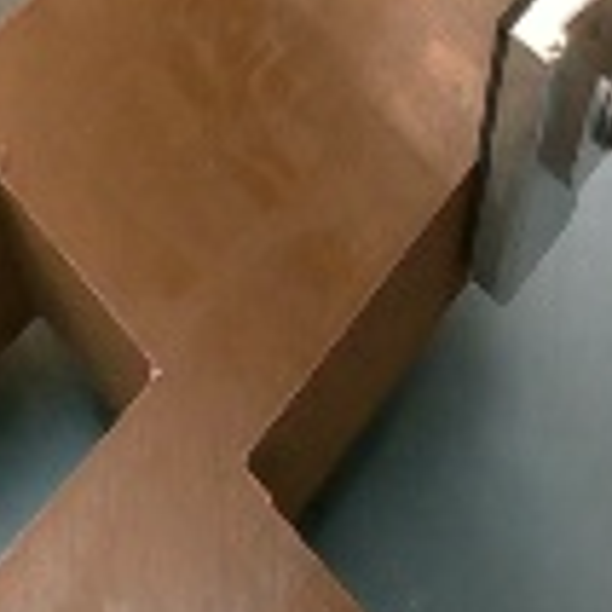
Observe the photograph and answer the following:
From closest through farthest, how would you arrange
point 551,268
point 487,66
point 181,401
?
point 181,401
point 487,66
point 551,268

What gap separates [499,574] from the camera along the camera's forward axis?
0.472ft

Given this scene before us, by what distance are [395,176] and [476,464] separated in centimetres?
4.4

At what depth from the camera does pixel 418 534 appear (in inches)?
5.77

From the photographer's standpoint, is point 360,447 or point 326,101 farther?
point 360,447

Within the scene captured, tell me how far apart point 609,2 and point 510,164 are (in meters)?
0.02

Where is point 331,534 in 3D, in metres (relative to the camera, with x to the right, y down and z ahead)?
(0.004, 0.028, 0.147)

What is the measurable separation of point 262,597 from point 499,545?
5.5cm

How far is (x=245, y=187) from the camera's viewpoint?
126 millimetres

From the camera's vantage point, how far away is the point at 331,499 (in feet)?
0.49

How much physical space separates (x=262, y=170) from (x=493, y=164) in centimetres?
3.2

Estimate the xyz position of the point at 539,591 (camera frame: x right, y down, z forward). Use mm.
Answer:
(37, 34, 143)

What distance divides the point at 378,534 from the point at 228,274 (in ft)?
0.15

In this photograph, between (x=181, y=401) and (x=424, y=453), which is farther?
(x=424, y=453)

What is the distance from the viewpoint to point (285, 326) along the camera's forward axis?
0.386 ft

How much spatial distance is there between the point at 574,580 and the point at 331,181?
0.205 ft

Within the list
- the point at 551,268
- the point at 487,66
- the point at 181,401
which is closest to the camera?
the point at 181,401

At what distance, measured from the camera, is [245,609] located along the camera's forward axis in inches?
4.07

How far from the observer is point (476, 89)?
0.438 feet

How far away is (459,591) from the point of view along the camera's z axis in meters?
0.14

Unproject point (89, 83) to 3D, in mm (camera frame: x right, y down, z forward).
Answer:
(-32, -25, 134)

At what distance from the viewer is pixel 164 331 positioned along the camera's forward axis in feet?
0.38
